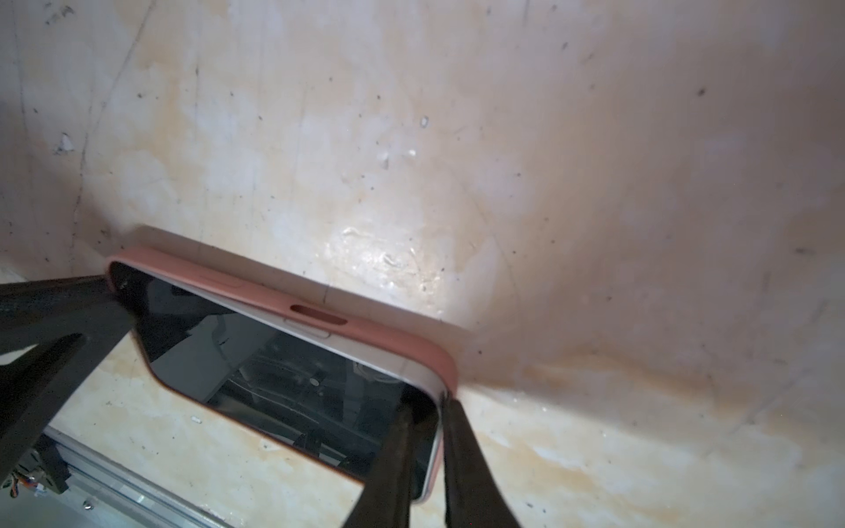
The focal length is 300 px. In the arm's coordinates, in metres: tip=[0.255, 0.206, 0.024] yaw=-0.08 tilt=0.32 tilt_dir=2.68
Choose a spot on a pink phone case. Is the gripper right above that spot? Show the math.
Pink phone case: at (145, 259)
Going straight down, the gripper lands at: (427, 418)
Error right in the picture ≈ -0.117 m
Error up in the picture ≈ 0.039 m
Picture right, in the arm's axes = (cos(yaw), sin(yaw)) = (cos(-0.08), sin(-0.08)) = (0.997, -0.080)
Picture up, in the arm's axes = (-sin(yaw), cos(yaw)) = (0.080, 0.997)
Move = error right · picture right + error up · picture up = -0.117 · (0.997, -0.080) + 0.039 · (0.080, 0.997) = (-0.114, 0.048) m
Goal = tip + move = (0.255, 0.206) + (-0.114, 0.048) = (0.141, 0.254) m
Length of the move = √((-0.114)² + 0.048²) = 0.124 m
Lined up (within 0.02 m)? 0.124 ≥ 0.02, so no
